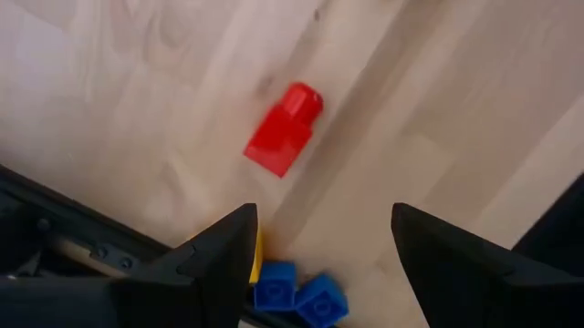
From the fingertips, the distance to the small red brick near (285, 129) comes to 3.4 inches.
